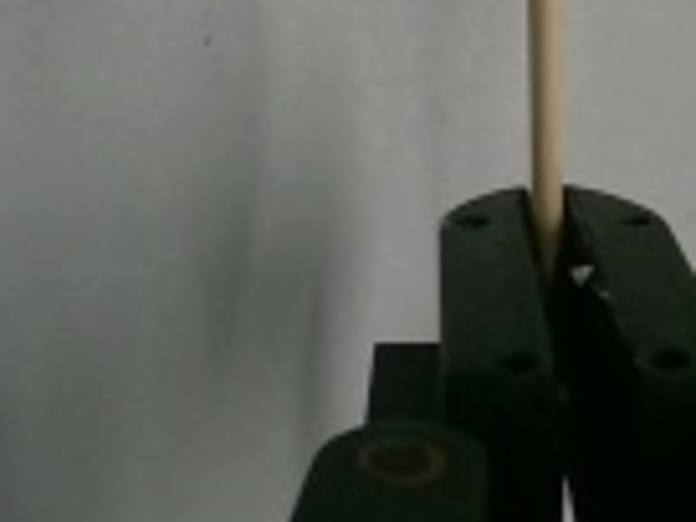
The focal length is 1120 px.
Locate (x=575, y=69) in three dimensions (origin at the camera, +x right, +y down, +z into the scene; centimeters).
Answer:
(3.0, -2.5, 14.4)

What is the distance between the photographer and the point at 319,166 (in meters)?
0.119

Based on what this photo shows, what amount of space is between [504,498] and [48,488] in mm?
48

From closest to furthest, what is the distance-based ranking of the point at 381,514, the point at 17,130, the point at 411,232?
the point at 381,514, the point at 17,130, the point at 411,232

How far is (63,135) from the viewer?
0.101m

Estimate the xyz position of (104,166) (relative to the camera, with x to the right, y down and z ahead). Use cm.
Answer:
(-2.2, -0.9, 10.3)

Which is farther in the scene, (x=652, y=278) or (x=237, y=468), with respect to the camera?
(x=237, y=468)

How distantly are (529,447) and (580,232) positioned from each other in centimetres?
2.4

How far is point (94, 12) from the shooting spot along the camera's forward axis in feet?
0.334

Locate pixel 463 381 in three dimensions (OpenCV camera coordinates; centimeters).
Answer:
(0.8, 0.8, 7.2)

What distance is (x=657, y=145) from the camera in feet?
0.511

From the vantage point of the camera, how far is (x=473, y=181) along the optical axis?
0.436ft

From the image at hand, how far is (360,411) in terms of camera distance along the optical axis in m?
0.124

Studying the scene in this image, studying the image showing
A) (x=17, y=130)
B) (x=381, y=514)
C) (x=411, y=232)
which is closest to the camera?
(x=381, y=514)

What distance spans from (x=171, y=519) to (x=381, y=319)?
3.1 centimetres

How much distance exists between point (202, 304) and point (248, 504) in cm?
2.1

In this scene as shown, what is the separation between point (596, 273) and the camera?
83 mm

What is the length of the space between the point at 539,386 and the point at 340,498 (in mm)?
15

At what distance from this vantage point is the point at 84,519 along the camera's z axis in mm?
104

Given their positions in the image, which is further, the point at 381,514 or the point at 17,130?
the point at 17,130

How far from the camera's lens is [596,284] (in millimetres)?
82

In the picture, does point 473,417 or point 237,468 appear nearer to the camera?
point 473,417

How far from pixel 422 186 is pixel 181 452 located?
0.041 meters
